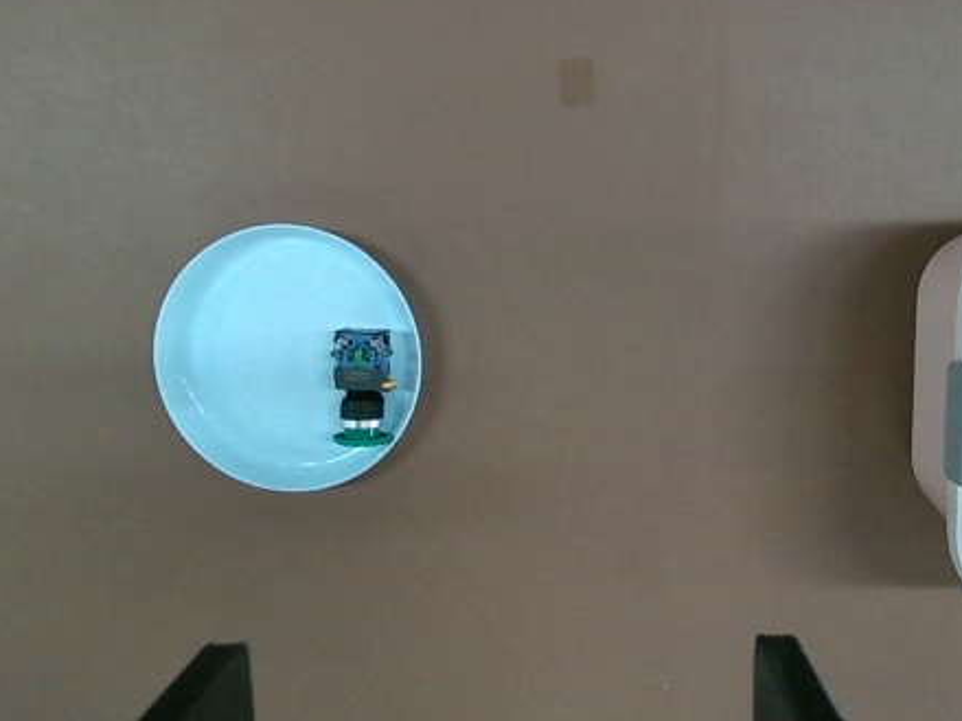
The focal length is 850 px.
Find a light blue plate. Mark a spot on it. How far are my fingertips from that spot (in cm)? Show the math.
Where the fingertips would meet: pixel (508, 652), depth ≈ 16.4 cm
Light blue plate: pixel (250, 321), depth ≈ 59.1 cm
Ahead = object depth - fingertip depth = 59.1 - 16.4 = 42.7 cm
Right of the fingertips ≈ -20.6 cm
Down from the fingertips ≈ -7.0 cm
Distance = √(ahead² + right² + down²) = √(42.7² + (-20.6)² + (-7.0)²) = 47.9 cm
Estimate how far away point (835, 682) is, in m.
0.61
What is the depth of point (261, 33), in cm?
56.7
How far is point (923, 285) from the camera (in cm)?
54.5
